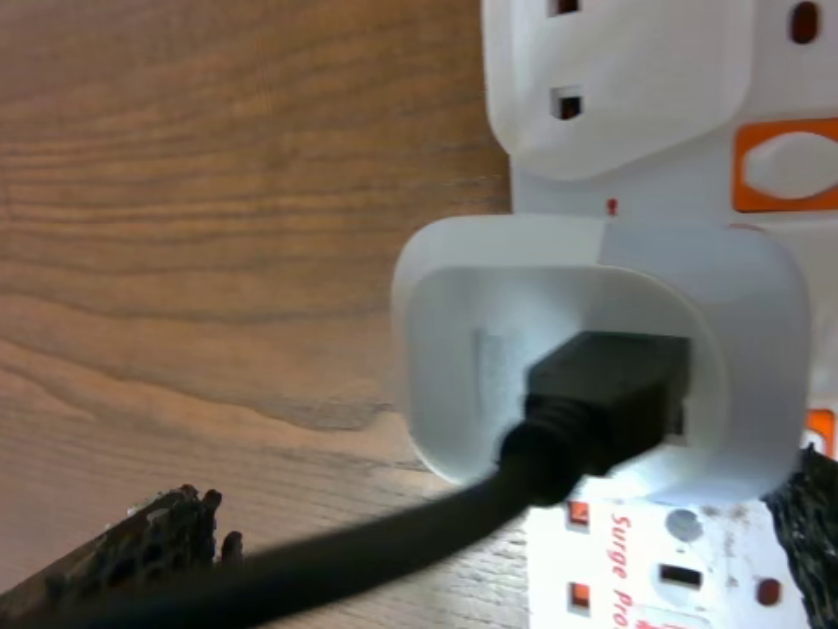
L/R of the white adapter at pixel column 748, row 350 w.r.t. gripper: right
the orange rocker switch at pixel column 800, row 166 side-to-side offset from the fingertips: right: 59 millimetres
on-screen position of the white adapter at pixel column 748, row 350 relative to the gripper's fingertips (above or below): above
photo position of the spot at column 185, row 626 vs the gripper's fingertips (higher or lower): lower
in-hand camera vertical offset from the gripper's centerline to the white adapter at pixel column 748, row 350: up: 34 millimetres
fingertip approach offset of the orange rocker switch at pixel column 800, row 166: 31 millimetres
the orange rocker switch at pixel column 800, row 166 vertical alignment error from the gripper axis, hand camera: up: 53 millimetres
